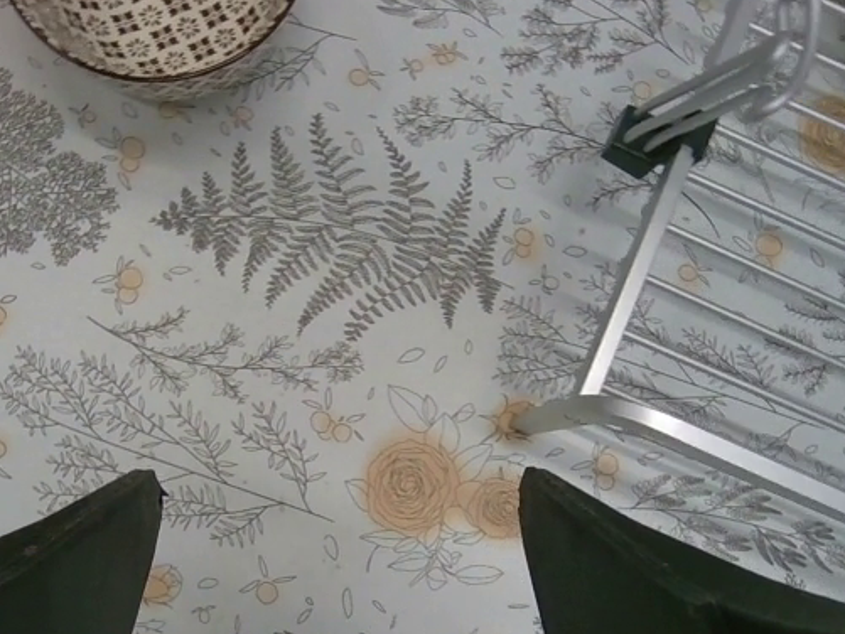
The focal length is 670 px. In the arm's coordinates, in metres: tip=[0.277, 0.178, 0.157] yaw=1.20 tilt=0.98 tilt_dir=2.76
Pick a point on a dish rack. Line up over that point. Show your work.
Dish rack: pixel (742, 155)
Going straight down, the gripper lands at: (337, 480)
Gap right in the image: about 0.191 m
Gap up in the image: about 0.152 m
Image right, in the arm's axes = (cos(yaw), sin(yaw)) = (cos(1.20), sin(1.20)) = (0.362, 0.932)
Image up, in the arm's axes = (-sin(yaw), cos(yaw)) = (-0.932, 0.362)
Move = gap right * image right + gap up * image up = 0.191 * (0.362, 0.932) + 0.152 * (-0.932, 0.362) = (-0.073, 0.233) m
Target = tip + move = (0.277, 0.178) + (-0.073, 0.233) = (0.204, 0.411) m
Length of the move = sqrt((-0.073)^2 + 0.233^2) = 0.244 m
Lined up before the move (within 0.02 m)? 0.244 >= 0.02, so no
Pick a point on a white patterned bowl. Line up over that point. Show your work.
White patterned bowl: pixel (172, 46)
Going straight down, the gripper lands at: (337, 480)
Gap right in the image: about -0.074 m
Gap up in the image: about 0.190 m
Image right, in the arm's axes = (cos(yaw), sin(yaw)) = (cos(1.20), sin(1.20)) = (0.362, 0.932)
Image up, in the arm's axes = (-sin(yaw), cos(yaw)) = (-0.932, 0.362)
Move = gap right * image right + gap up * image up = -0.074 * (0.362, 0.932) + 0.190 * (-0.932, 0.362) = (-0.204, 0.000) m
Target = tip + move = (0.277, 0.178) + (-0.204, 0.000) = (0.073, 0.178) m
Length of the move = sqrt((-0.204)^2 + 0.000^2) = 0.204 m
Lined up before the move (within 0.02 m)? 0.204 >= 0.02, so no
